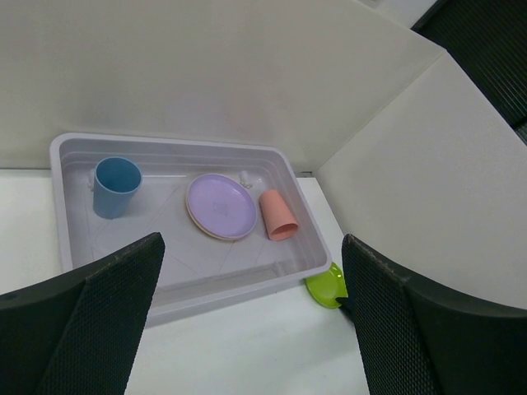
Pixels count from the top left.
Comparing the cup with the lilac plate seen at (222,207), the longer one in reality is the lilac plate.
For the green plate seen at (326,287) to get to the cup, it must be dragged across the image to the left.
Looking at the image, the green plate seen at (326,287) is positioned relative to the lilac plate seen at (222,207) in this vertical direction: down.
The vertical direction in the picture that takes the cup to the green plate seen at (326,287) is down.
Taking the green plate seen at (326,287) as reference, the lilac plate seen at (222,207) appears on the left side in the photo.
